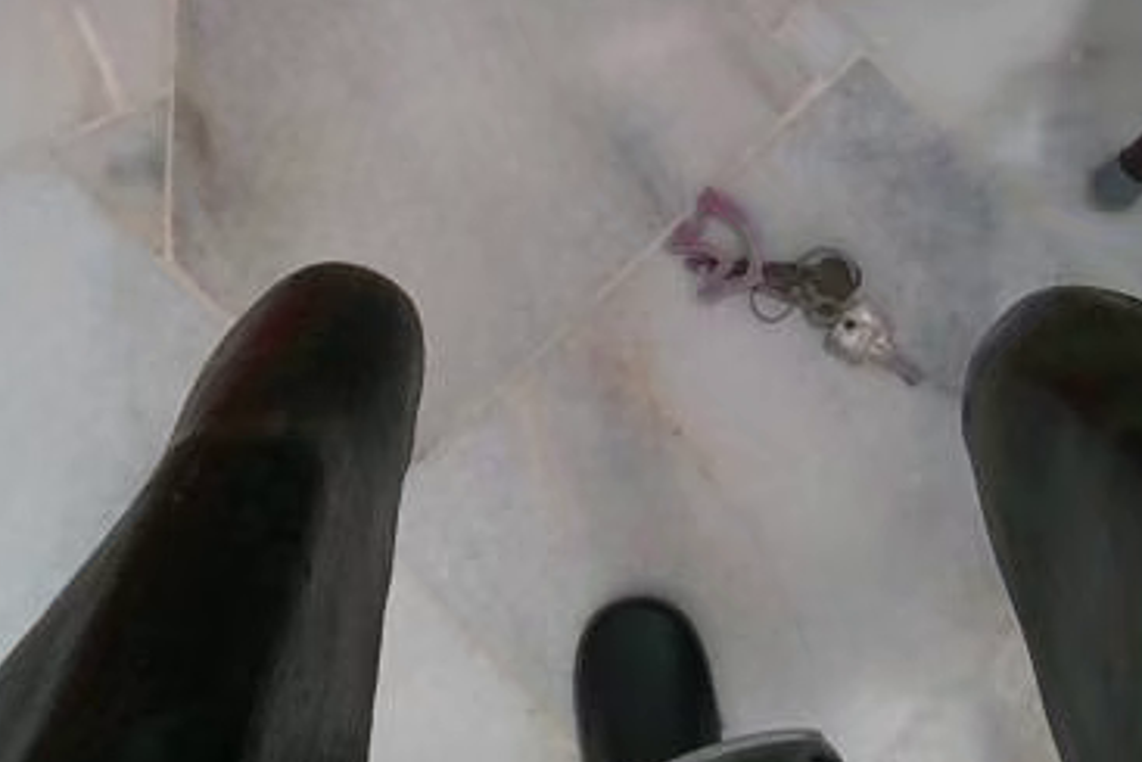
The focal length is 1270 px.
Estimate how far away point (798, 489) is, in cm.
66.3
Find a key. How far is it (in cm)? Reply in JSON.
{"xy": [857, 340], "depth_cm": 66.9}
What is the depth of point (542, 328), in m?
0.670
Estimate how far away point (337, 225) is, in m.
0.675
